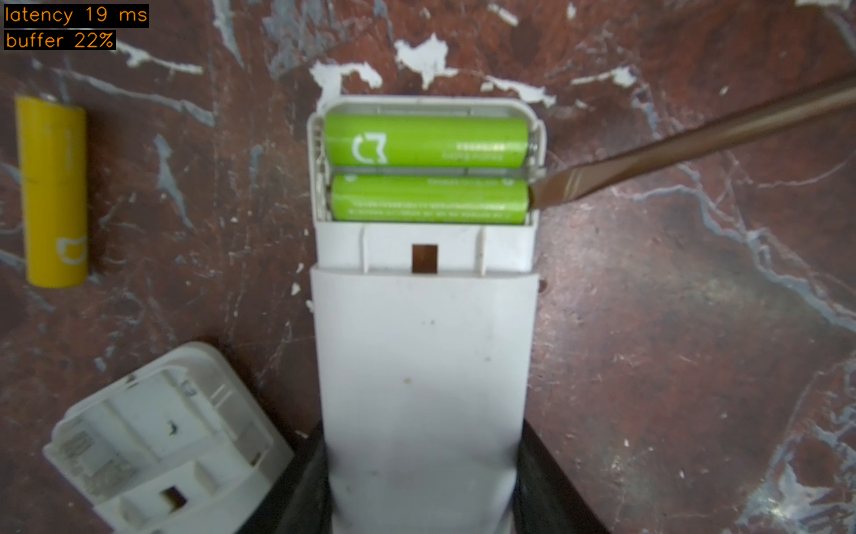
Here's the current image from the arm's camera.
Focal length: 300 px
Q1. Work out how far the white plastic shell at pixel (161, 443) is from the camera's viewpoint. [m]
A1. about 0.092 m

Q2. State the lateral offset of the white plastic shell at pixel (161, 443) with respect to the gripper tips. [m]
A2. 0.081 m left

